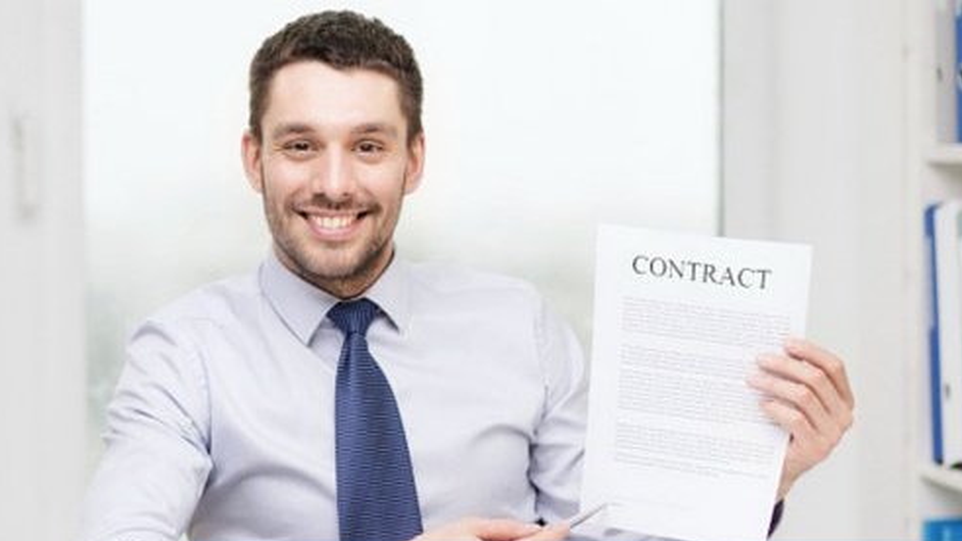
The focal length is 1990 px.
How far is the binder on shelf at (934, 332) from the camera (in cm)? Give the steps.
Opposite edges: (933, 203), (934, 462)
Actual size ~ 36.3 cm
Apparent size = sqrt((934 - 933)**2 + (462 - 203)**2) = 259 px
Distance = focal length * actual size / apparent size = 1990 * 36.3 / 259 = 278.9 cm
